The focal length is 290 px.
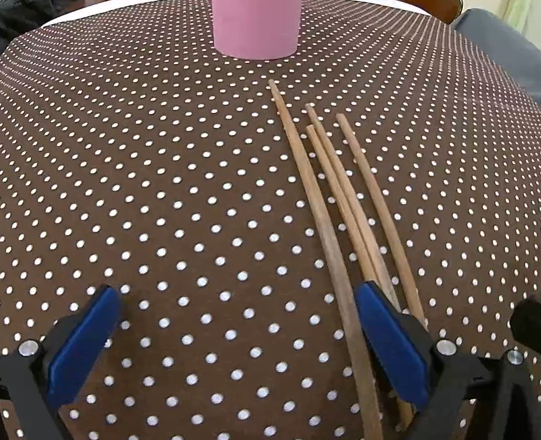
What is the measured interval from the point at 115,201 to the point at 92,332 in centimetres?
7.3

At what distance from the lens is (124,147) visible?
153 mm

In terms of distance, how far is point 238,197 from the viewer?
0.14 m

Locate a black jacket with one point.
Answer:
(14, 23)

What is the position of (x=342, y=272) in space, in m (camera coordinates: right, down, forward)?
(0.031, 0.022, 0.118)

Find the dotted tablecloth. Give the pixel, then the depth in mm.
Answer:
[139,196], 133 mm

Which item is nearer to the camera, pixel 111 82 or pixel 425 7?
pixel 111 82

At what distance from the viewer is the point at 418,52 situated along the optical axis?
286mm

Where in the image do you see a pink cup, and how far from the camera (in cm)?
[255,0], 17.5 cm

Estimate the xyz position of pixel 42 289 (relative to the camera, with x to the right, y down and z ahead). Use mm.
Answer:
(-104, 34, 100)

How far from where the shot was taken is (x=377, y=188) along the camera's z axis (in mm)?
147

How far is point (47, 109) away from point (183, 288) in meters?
0.19

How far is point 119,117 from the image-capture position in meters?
0.17

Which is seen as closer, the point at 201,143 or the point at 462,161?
the point at 201,143

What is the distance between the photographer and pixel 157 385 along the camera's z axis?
89 millimetres

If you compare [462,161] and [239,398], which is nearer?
[239,398]

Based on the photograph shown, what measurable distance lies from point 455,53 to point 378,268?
409 millimetres

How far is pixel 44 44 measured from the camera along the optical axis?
9.93 inches

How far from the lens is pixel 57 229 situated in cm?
11.8

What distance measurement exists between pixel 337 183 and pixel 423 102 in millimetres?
154

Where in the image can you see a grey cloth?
[528,78]
